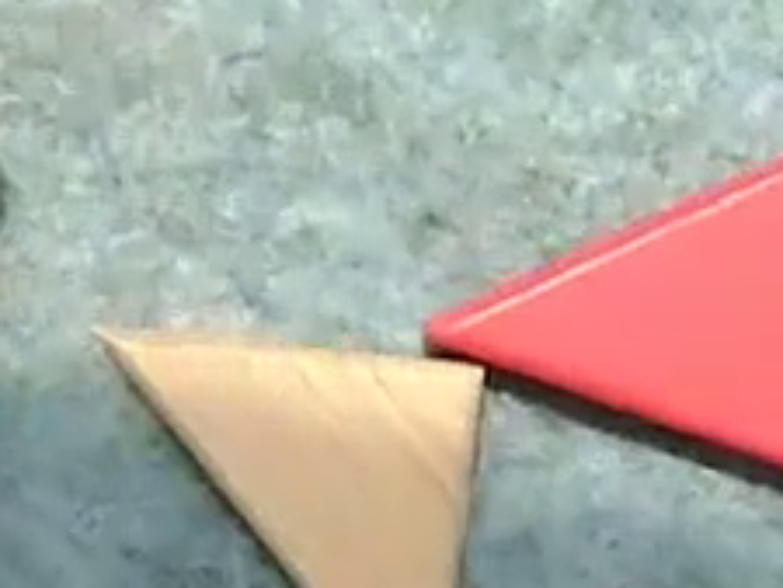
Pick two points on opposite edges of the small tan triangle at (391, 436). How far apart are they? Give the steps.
Physical size ≈ 2.5 cm
Edges: (261, 542), (478, 367)
Apparent size = √((478 - 261)² + (542 - 367)²) = 279 px
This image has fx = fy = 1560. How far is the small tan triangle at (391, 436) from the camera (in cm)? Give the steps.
Distance from the camera = focal length · physical size / apparent size = 1560 · 2.5 / 279 = 14.0 cm
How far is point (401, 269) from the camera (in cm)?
14.7
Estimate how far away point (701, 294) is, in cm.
13.8
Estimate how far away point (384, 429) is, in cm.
13.8
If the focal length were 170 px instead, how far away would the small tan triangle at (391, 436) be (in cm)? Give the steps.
Distance from the camera = focal length · physical size / apparent size = 170 · 2.5 / 279 = 1.5 cm
